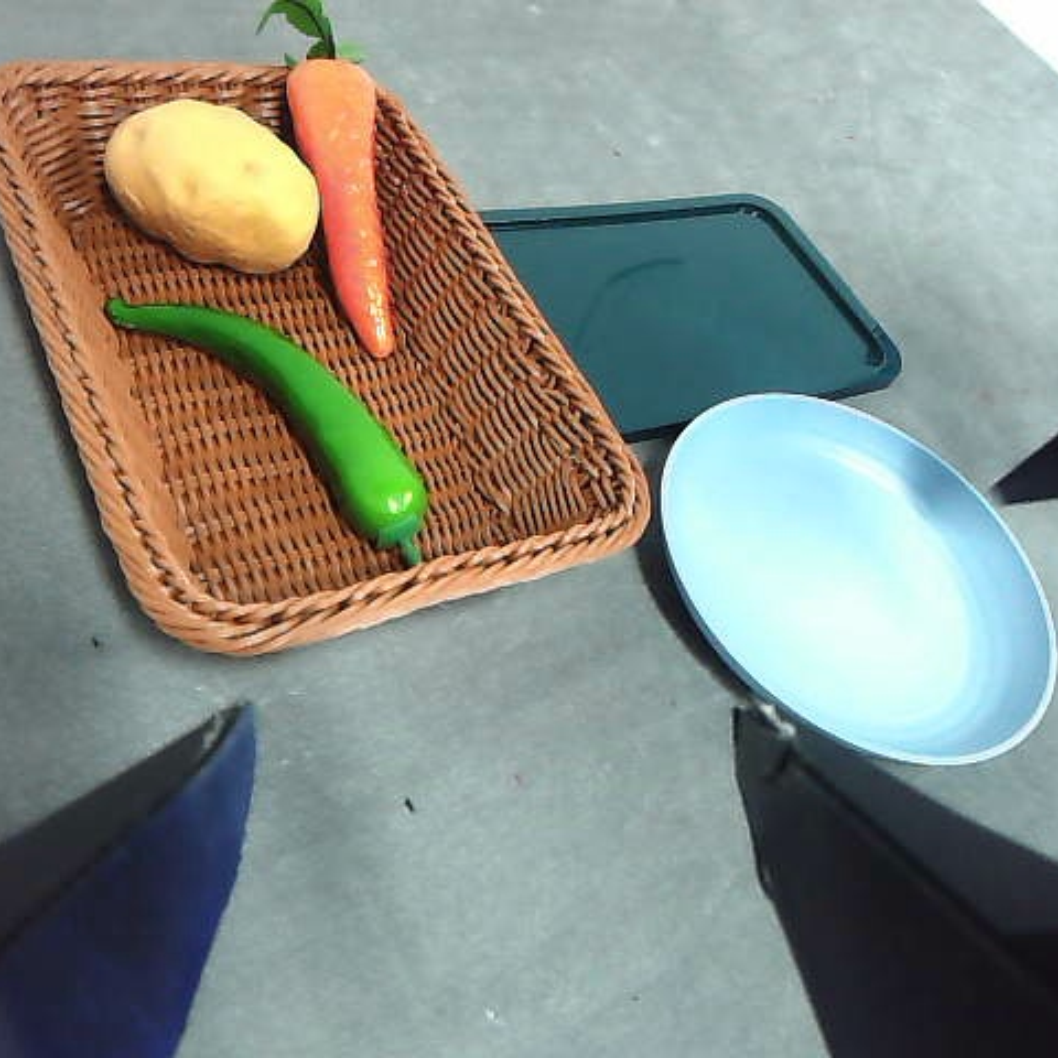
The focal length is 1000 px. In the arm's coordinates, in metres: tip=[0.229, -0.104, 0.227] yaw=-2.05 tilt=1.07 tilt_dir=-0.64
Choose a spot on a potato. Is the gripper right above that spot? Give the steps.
Potato: at (212, 186)
Spot straight below the gripper: below the image
Offset right in the image ≈ -0.083 m
Offset up in the image ≈ 0.311 m
Image right, in the arm's axes = (cos(yaw), sin(yaw)) = (cos(-2.05), sin(-2.05)) = (-0.461, -0.887)
Image up, in the arm's axes = (-sin(yaw), cos(yaw)) = (0.887, -0.461)
Move = offset right · image right + offset up · image up = -0.083 · (-0.461, -0.887) + 0.311 · (0.887, -0.461) = (0.314, -0.070) m
New position = tip + move = (0.229, -0.104) + (0.314, -0.070) = (0.543, -0.174) m
Length of the move = √(0.314² + (-0.070)²) = 0.322 m
Lined up (within 0.02 m)? 0.322 ≥ 0.02, so no
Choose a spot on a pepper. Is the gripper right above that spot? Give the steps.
Pepper: at (296, 406)
Spot straight below the gripper: below the image
Offset right in the image ≈ -0.035 m
Offset up in the image ≈ 0.228 m
Image right, in the arm's axes = (cos(yaw), sin(yaw)) = (cos(-2.05), sin(-2.05)) = (-0.461, -0.887)
Image up, in the arm's axes = (-sin(yaw), cos(yaw)) = (0.887, -0.461)
Move = offset right · image right + offset up · image up = -0.035 · (-0.461, -0.887) + 0.228 · (0.887, -0.461) = (0.218, -0.074) m
New position = tip + move = (0.229, -0.104) + (0.218, -0.074) = (0.447, -0.178) m
Length of the move = √(0.218² + (-0.074)²) = 0.230 m
Lined up (within 0.02 m)? 0.230 ≥ 0.02, so no
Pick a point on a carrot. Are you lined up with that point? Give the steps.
Carrot: at (347, 179)
Spot straight below the gripper: below the image
Offset right in the image ≈ -0.029 m
Offset up in the image ≈ 0.343 m
Image right, in the arm's axes = (cos(yaw), sin(yaw)) = (cos(-2.05), sin(-2.05)) = (-0.461, -0.887)
Image up, in the arm's axes = (-sin(yaw), cos(yaw)) = (0.887, -0.461)
Move = offset right · image right + offset up · image up = -0.029 · (-0.461, -0.887) + 0.343 · (0.887, -0.461) = (0.318, -0.132) m
New position = tip + move = (0.229, -0.104) + (0.318, -0.132) = (0.547, -0.236) m
Length of the move = √(0.318² + (-0.132)²) = 0.344 m
Lined up (within 0.02 m)? 0.344 ≥ 0.02, so no
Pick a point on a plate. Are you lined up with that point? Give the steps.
Plate: at (979, 686)
Spot straight below the gripper: below the image
Offset right in the image ≈ 0.286 m
Offset up in the image ≈ 0.172 m
Image right, in the arm's axes = (cos(yaw), sin(yaw)) = (cos(-2.05), sin(-2.05)) = (-0.461, -0.887)
Image up, in the arm's axes = (-sin(yaw), cos(yaw)) = (0.887, -0.461)
Move = offset right · image right + offset up · image up = 0.286 · (-0.461, -0.887) + 0.172 · (0.887, -0.461) = (0.021, -0.333) m
New position = tip + move = (0.229, -0.104) + (0.021, -0.333) = (0.250, -0.437) m
Length of the move = √(0.021² + (-0.333)²) = 0.334 m
Lined up (within 0.02 m)? 0.334 ≥ 0.02, so no
